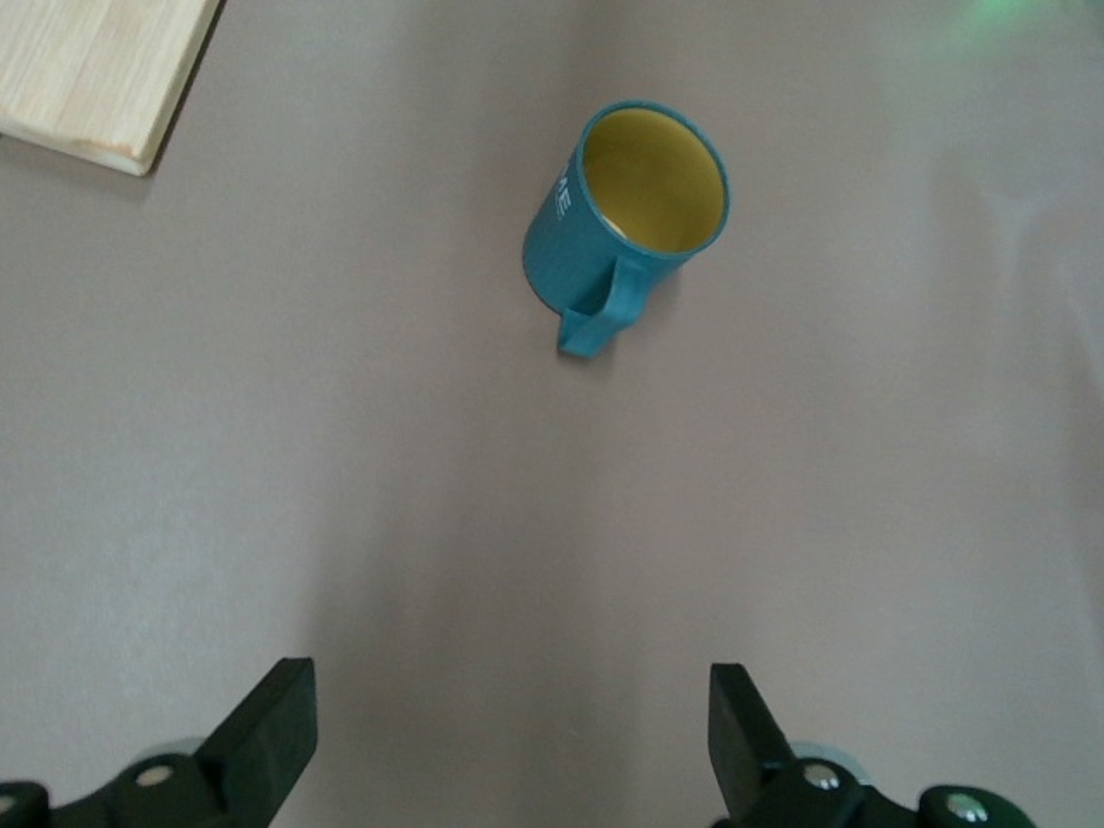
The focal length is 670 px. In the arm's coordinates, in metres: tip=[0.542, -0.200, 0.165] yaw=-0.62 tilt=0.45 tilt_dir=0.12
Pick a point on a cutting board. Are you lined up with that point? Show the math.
Cutting board: pixel (94, 69)
Going straight down, the gripper lands at: (422, 623)
Offset right in the image ≈ -0.159 m
Offset up in the image ≈ 0.254 m
Image right, in the arm's axes = (cos(yaw), sin(yaw)) = (cos(-0.62), sin(-0.62)) = (0.814, -0.581)
Image up, in the arm's axes = (-sin(yaw), cos(yaw)) = (0.581, 0.814)
Move = offset right × image right + offset up × image up = -0.159 × (0.814, -0.581) + 0.254 × (0.581, 0.814) = (0.018, 0.299) m
Target = tip + move = (0.542, -0.200) + (0.018, 0.299) = (0.560, 0.099) m
Length of the move = √(0.018² + 0.299²) = 0.300 m
Lined up (within 0.02 m)? 0.300 ≥ 0.02, so no
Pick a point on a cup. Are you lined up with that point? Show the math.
Cup: pixel (639, 199)
Going straight down, the gripper lands at: (422, 623)
Offset right in the image ≈ 0.099 m
Offset up in the image ≈ 0.209 m
Image right, in the arm's axes = (cos(yaw), sin(yaw)) = (cos(-0.62), sin(-0.62)) = (0.814, -0.581)
Image up, in the arm's axes = (-sin(yaw), cos(yaw)) = (0.581, 0.814)
Move = offset right × image right + offset up × image up = 0.099 × (0.814, -0.581) + 0.209 × (0.581, 0.814) = (0.202, 0.113) m
Target = tip + move = (0.542, -0.200) + (0.202, 0.113) = (0.744, -0.087) m
Length of the move = √(0.202² + 0.113²) = 0.231 m
Lined up (within 0.02 m)? 0.231 ≥ 0.02, so no
